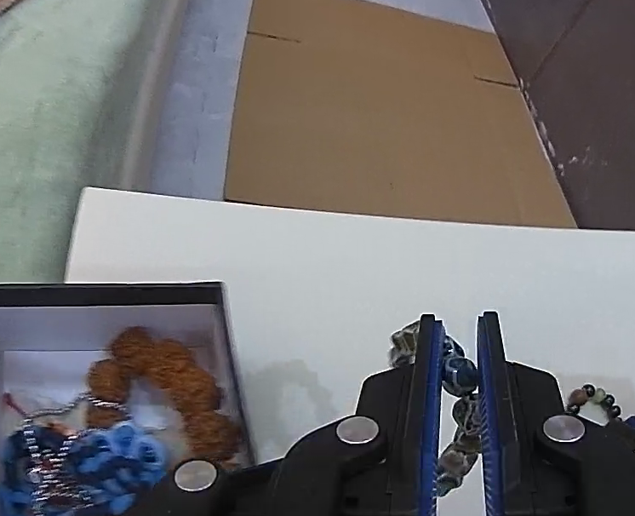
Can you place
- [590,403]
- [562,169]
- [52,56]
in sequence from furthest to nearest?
[562,169] → [52,56] → [590,403]

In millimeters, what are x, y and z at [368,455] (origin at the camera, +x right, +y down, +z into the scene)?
(7, 30, 76)

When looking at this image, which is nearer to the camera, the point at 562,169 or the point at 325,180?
the point at 325,180

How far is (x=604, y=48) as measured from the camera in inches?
35.12

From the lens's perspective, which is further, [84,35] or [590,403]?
[84,35]

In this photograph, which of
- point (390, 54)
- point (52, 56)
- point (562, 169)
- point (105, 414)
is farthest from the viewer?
point (390, 54)

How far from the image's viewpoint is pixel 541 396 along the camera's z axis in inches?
3.44

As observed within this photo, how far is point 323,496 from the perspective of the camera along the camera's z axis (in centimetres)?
6.7

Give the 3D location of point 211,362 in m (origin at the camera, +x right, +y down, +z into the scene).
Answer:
(-0.039, 0.038, 0.186)

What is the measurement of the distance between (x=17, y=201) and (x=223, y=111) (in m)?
0.72

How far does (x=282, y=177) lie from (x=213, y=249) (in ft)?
2.08

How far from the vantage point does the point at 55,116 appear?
0.939 ft

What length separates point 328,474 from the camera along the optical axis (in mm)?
72

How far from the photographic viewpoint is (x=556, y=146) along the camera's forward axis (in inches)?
41.44

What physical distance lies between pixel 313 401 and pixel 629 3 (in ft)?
3.31

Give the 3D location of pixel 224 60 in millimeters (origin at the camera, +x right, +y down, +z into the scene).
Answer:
(-202, -385, 993)

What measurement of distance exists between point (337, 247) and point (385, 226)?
1.34 inches

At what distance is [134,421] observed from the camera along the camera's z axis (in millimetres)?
186

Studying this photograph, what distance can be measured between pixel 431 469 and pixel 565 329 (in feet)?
0.81

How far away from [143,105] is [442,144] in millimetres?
656

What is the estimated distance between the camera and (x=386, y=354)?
0.831 ft

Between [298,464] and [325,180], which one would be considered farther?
[325,180]

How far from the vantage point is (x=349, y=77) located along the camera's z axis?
3.451 feet
